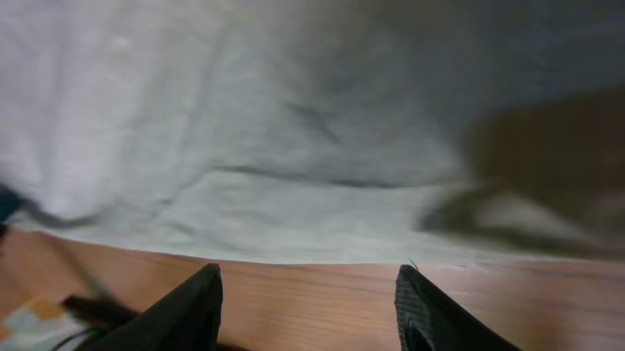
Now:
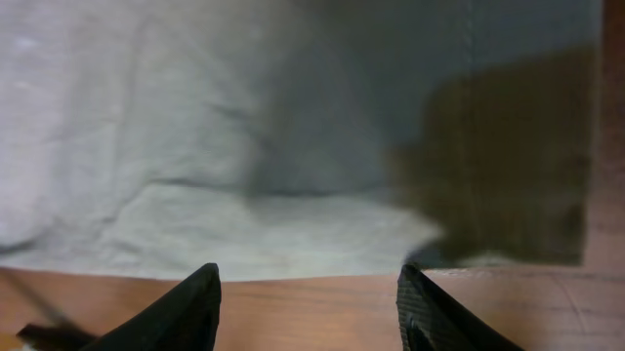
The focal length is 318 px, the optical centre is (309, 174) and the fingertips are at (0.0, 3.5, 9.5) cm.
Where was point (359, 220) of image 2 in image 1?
[418, 211]
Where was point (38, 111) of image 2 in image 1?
[115, 101]
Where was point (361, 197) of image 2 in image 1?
[424, 189]
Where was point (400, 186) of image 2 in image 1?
[465, 180]
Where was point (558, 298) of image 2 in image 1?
[595, 300]
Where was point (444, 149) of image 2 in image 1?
[508, 150]
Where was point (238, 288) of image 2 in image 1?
[282, 271]
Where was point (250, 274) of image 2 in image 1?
[300, 257]
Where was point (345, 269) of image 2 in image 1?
[396, 256]
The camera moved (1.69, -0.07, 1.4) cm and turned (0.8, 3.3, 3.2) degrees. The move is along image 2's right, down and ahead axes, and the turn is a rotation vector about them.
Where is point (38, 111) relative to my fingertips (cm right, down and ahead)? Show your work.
In image 1: (115, 101)
Lens distortion: small
With the camera's turn undone = (115, 101) rotated by (-0.8, -3.3, -3.2) degrees = (86, 115)
Disparity in x = 86 - 38 = 48 px
Pixels from centre = 86 - 309 = -223 px
Depth = (focal length * move right - pixels from centre * move ahead) / disparity = (318 * 1.69 - (-223) * 1.4) / 48 = (537.42 - (-312.2)) / 48 = 849.62 / 48 = 17.7 cm
Right of the camera ≈ -15.3 cm
Down from the camera ≈ -3.5 cm
Offset = (right, down, depth) - fingertips = (-15.3, -3.5, 17.7) - (0.0, 3.5, 9.5) = (-15.3, -7.0, 8.2) cm
Between the fingers? no
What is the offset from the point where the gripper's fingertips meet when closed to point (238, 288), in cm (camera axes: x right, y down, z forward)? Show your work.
In image 1: (282, 271)
Lens distortion: small
With the camera's turn undone = (282, 271) rotated by (-0.8, -3.3, -3.2) degrees = (269, 278)
Disparity in x = 269 - 238 = 31 px
Pixels from centre = 269 - 309 = -40 px
Depth = (focal length * move right - pixels from centre * move ahead) / disparity = (318 * 1.69 - (-40) * 1.4) / 31 = (537.42 - (-56)) / 31 = 593.42 / 31 = 19.1 cm
Right of the camera = (x - centre x) * depth / focal length = (238 - 309) * 19.1 / 318 = -4.3 cm
Down from the camera = (y - centre y) * depth / focal length = (288 - 174) * 19.1 / 318 = 6.8 cm
Offset = (right, down, depth) - fingertips = (-4.3, 6.8, 19.1) - (0.0, 3.5, 9.5) = (-4.3, 3.3, 9.6) cm
Between the fingers? no
